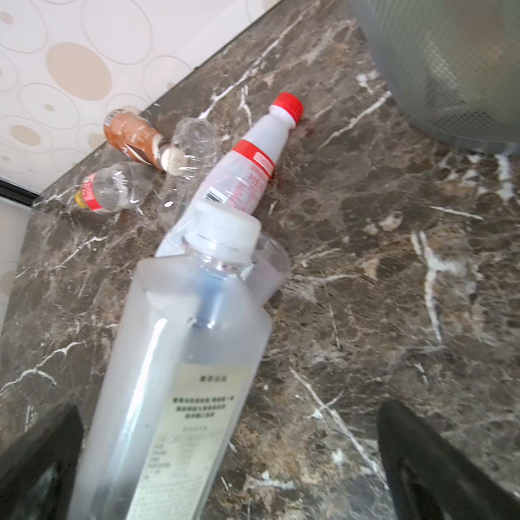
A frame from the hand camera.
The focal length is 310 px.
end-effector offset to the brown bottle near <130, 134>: Left: 13.3 centimeters, up: 2.2 centimeters and forward: 38.8 centimeters.
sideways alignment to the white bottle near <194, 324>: Left: 1.1 centimeters.
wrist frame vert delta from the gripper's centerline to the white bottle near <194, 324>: Up: 1.3 centimeters.
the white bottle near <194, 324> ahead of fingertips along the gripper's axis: 2.5 centimeters.
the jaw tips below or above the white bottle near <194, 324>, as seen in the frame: Below.
